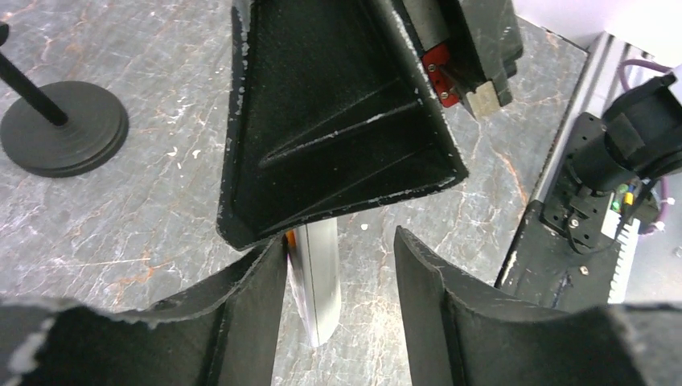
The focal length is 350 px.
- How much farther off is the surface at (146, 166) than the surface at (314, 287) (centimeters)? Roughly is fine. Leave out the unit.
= 22
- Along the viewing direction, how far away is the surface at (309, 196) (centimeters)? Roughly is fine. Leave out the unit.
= 10
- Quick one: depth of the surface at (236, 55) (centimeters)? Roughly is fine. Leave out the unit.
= 7
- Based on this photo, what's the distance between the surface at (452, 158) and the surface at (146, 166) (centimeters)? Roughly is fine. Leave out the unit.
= 37
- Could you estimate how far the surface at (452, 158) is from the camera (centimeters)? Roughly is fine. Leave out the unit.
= 8
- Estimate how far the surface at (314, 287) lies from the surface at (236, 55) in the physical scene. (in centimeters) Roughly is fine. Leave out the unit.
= 10
